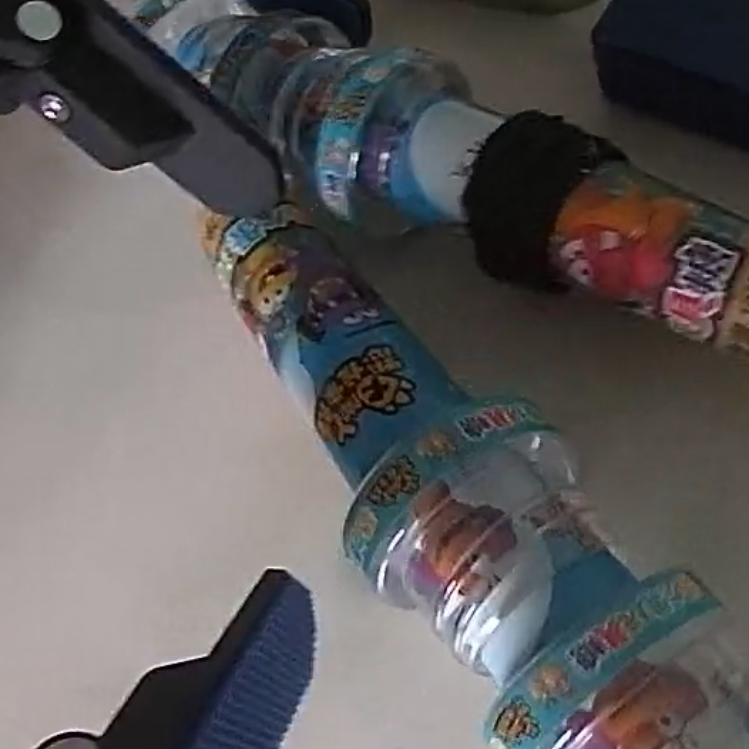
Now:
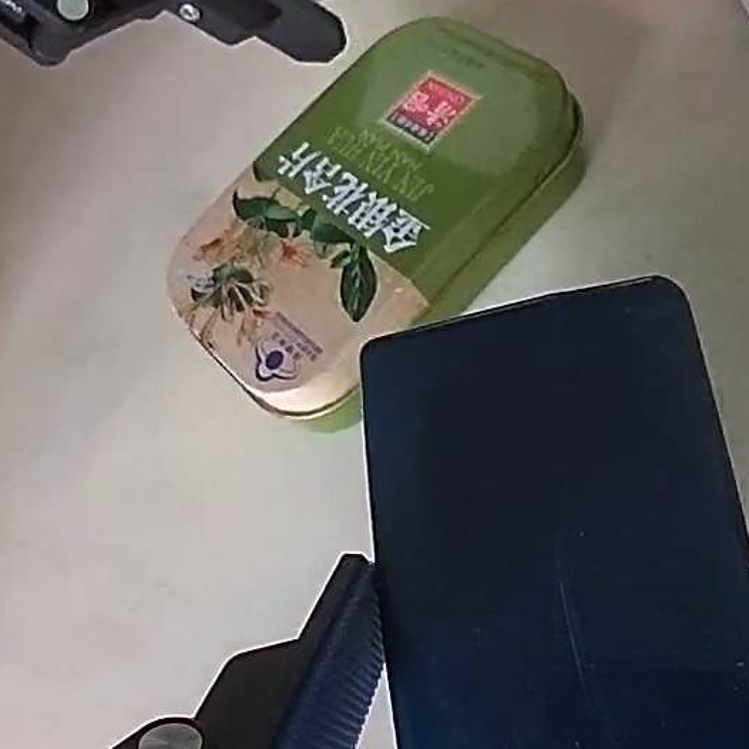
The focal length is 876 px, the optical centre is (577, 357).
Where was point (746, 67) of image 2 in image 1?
out of view
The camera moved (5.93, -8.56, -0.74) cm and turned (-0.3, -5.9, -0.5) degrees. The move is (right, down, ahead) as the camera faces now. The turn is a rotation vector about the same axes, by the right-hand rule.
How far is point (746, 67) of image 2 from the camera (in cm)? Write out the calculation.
Match in image 1: out of view, so can't triangulate
Depth ≈ 19.7 cm
